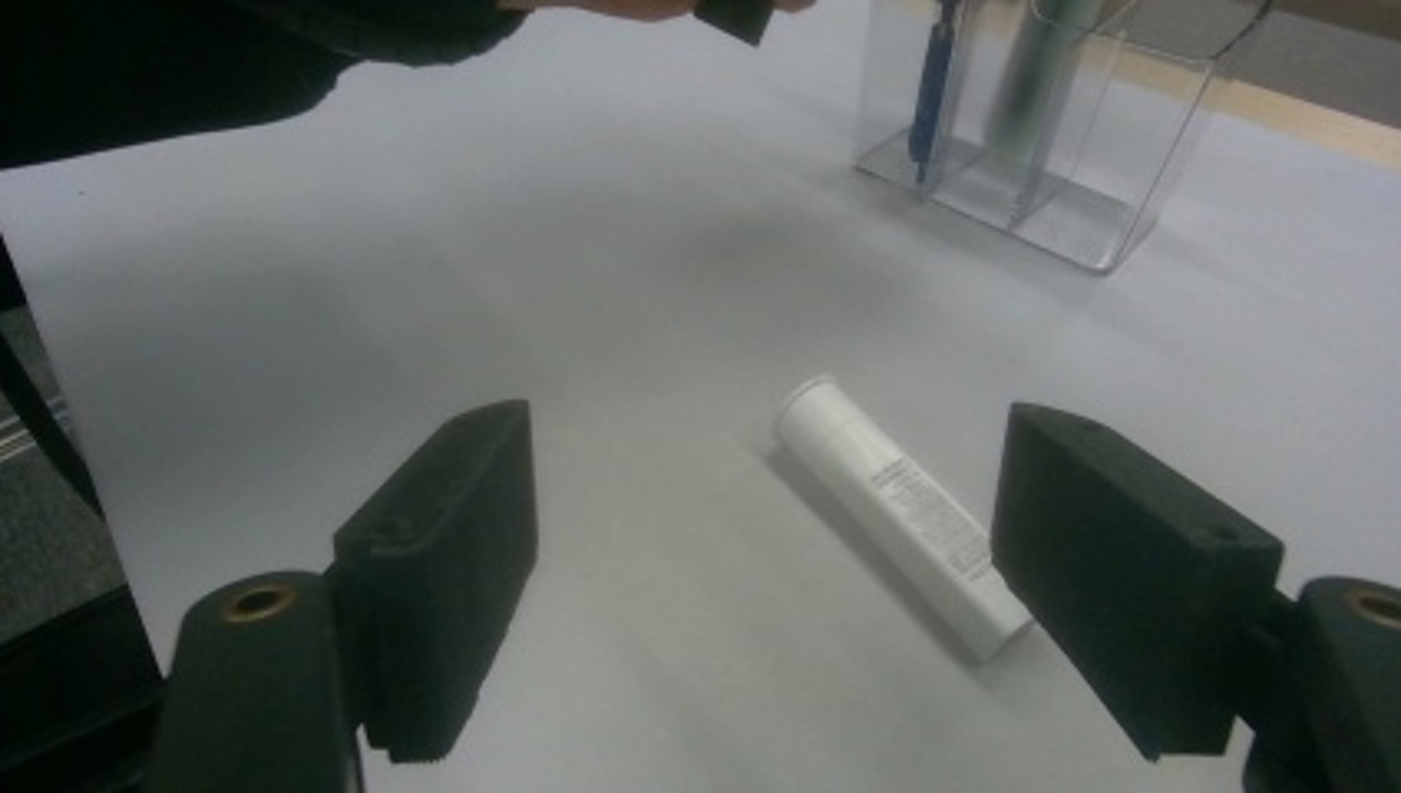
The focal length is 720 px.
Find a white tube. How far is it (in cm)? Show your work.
Location: (930, 536)
Opposite edges: (797, 391), (1016, 634)
Size in the image = sqrt((1016 - 797)^2 + (634 - 391)^2) = 327 px
Physical size: about 8.7 cm
Distance from the camera = focal length * physical size / size in the image = 720 * 8.7 / 327 = 19.2 cm
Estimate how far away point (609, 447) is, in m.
0.236
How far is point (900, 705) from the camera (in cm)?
17.9
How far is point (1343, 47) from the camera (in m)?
1.266
